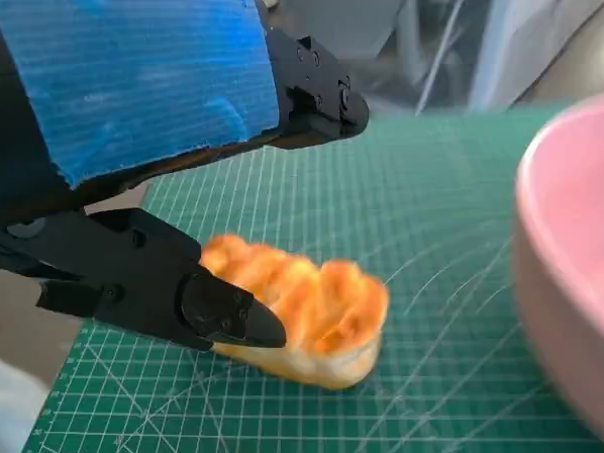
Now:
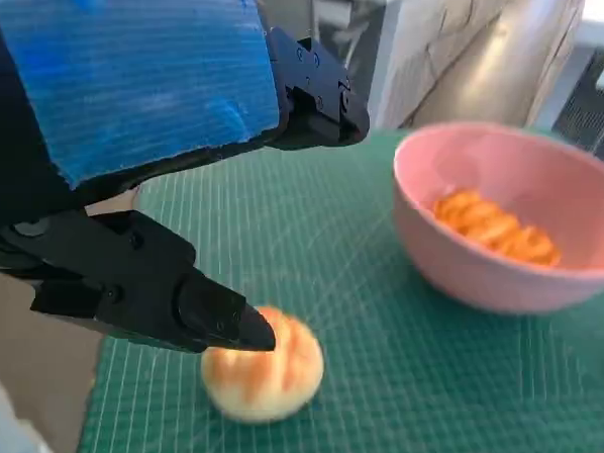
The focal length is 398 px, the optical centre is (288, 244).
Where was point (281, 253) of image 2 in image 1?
hidden
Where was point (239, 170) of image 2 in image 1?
[281, 169]
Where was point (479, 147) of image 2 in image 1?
out of view
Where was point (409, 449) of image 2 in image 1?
out of view
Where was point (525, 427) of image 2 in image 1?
out of view
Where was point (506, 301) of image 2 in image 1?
out of view
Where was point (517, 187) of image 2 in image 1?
out of view
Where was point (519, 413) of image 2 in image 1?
out of view
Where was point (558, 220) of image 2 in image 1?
out of view
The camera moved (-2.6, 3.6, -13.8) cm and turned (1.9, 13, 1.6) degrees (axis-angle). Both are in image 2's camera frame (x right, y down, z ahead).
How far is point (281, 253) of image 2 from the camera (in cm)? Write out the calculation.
Same point in image 1: hidden, so can't triangulate
Estimated depth ≈ 36.8 cm
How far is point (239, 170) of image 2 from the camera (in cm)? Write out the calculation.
Same point in image 1: (281, 169)
Lens distortion: small
Corrected for the turn = (281, 169) rotated by (-1.9, -13, -1.6) degrees = (187, 182)
Disparity in x = 187 - 239 = -52 px
Pixels from centre = 187 - 288 = -101 px
Depth = (focal length × move right - pixels from centre × move ahead) / disparity = (398 × (-2.6) - (-101) × (-13.8)) / (-52) = (-1034.8 - 1393.8) / (-52) = -2428.6 / (-52) = 46.7 cm
